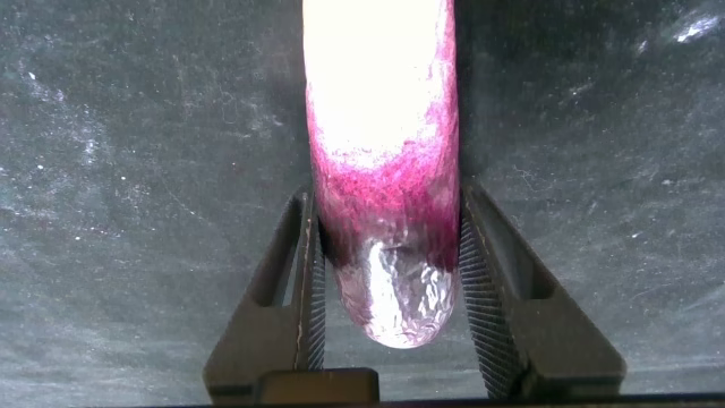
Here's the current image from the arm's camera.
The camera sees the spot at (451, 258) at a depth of 4.1 inches.
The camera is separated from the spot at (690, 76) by 4.0 inches.
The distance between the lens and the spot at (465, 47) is 3.8 inches.
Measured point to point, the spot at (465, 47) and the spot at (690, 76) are 2.6 inches apart.
